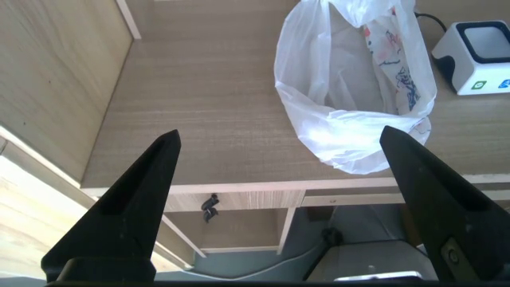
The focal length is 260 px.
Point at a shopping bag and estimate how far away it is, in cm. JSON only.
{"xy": [350, 88], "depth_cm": 42.9}
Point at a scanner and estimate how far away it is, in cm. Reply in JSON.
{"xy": [476, 44], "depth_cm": 40.8}
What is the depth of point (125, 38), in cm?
48.6
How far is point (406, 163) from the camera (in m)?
0.104
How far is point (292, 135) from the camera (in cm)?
39.0
